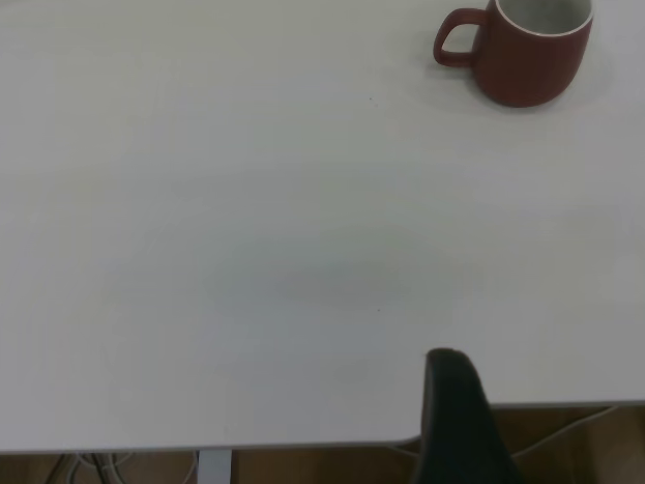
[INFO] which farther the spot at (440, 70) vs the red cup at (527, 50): the spot at (440, 70)
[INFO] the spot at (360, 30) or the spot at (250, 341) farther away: the spot at (360, 30)
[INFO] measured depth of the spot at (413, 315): 45.5 centimeters
